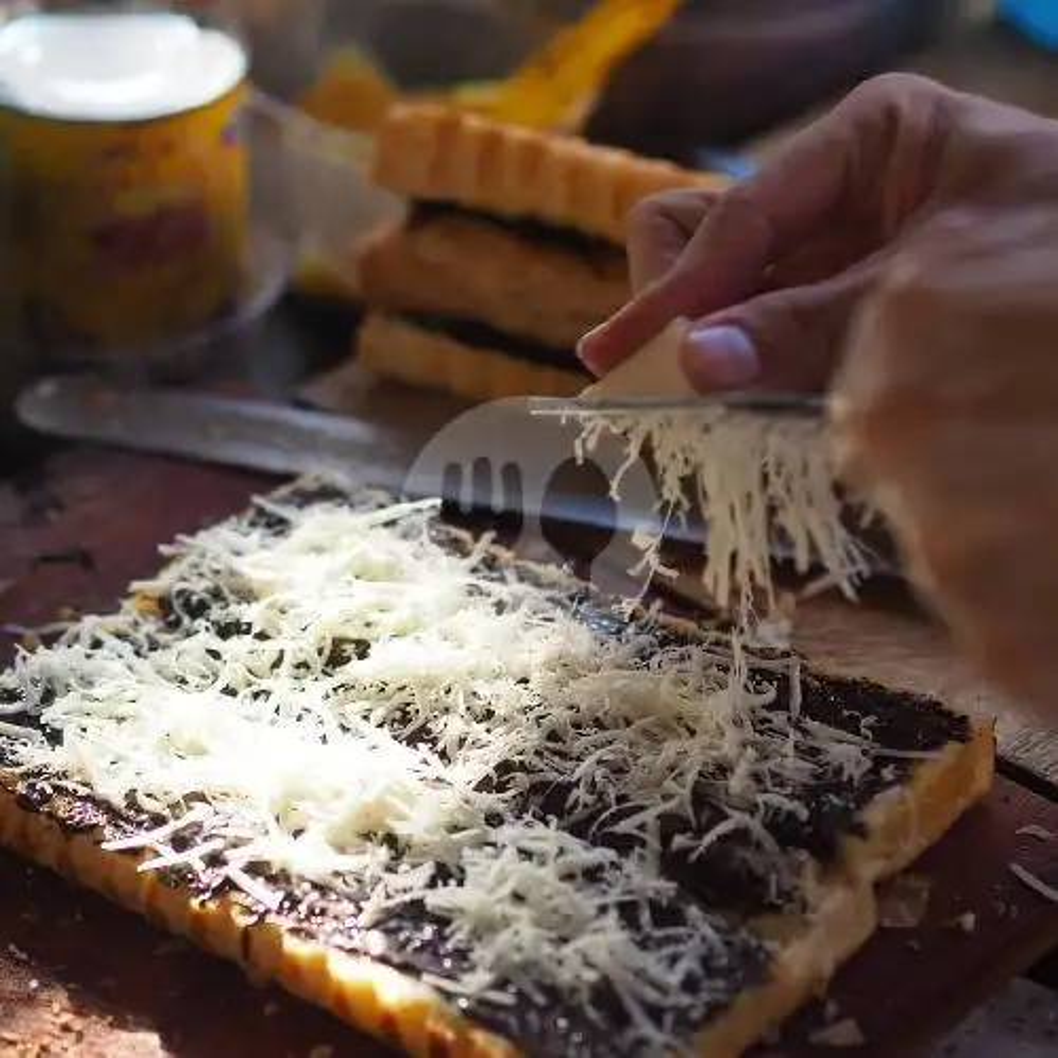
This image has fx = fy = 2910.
the stack of toast at pixel (498, 252) real width: 10.1 centimeters
